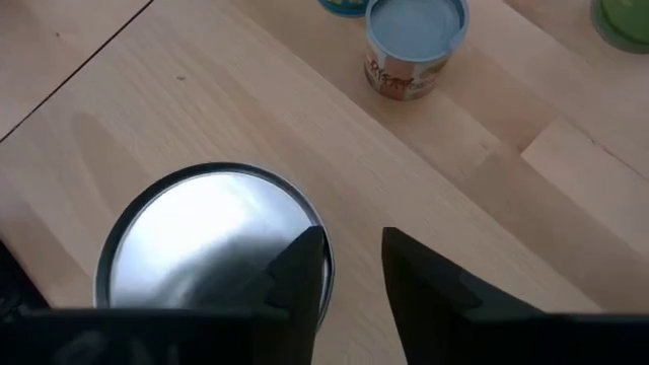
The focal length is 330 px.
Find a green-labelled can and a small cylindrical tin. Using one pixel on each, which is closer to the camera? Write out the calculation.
Green-labelled can: at (625, 21), depth ≈ 23.8 cm
Small cylindrical tin: at (416, 26), depth ≈ 20.9 cm
Depths: 20.9 < 23.8
Answer: small cylindrical tin
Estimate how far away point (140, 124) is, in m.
0.220
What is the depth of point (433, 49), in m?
0.205
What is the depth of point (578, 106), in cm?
24.2
